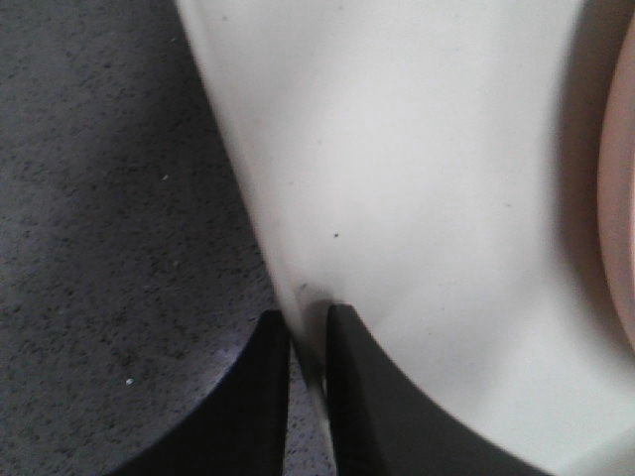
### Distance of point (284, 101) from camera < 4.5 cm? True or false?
false

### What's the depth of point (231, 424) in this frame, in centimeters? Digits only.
6.9

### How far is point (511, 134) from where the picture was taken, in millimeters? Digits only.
124

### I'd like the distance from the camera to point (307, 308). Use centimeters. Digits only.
12.2

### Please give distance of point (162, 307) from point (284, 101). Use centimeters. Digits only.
18.7

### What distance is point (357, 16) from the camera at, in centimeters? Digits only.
10.8

